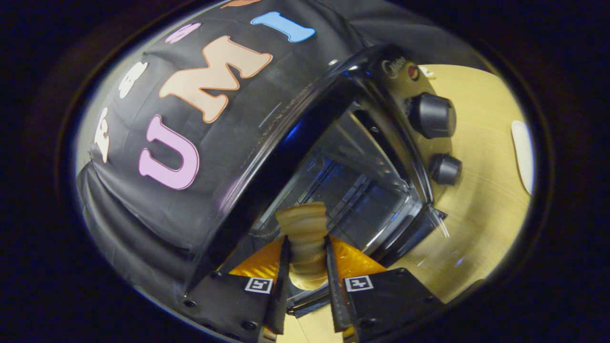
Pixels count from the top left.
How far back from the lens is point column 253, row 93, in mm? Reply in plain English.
The camera is separated from point column 253, row 93 by 450mm.
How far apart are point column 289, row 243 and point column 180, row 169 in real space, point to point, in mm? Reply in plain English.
The real-world distance between point column 289, row 243 and point column 180, row 169 is approximately 620mm.
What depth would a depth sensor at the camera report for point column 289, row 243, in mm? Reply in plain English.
Point column 289, row 243 lies at roughly 122mm from the camera.
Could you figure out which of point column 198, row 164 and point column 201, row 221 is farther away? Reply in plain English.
Given point column 198, row 164 and point column 201, row 221, the farther one from the lens is point column 201, row 221.
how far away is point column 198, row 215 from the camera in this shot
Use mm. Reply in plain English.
Relative to the camera, point column 198, row 215 sits at a depth of 583mm.
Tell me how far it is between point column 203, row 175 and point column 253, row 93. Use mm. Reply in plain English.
The distance separating point column 203, row 175 and point column 253, row 93 is roughly 406mm.
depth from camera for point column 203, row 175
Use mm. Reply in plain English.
Point column 203, row 175 has a depth from the camera of 521mm.
